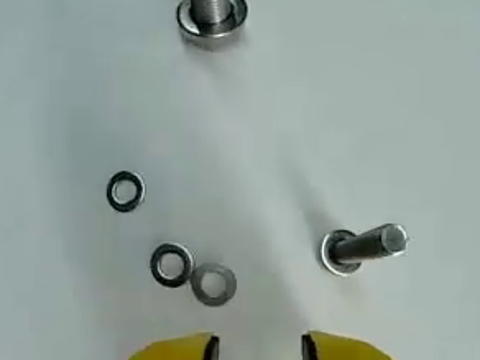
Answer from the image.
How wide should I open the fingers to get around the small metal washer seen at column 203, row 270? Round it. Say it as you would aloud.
Two centimetres.

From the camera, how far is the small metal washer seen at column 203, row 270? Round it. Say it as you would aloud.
Fifteen centimetres.

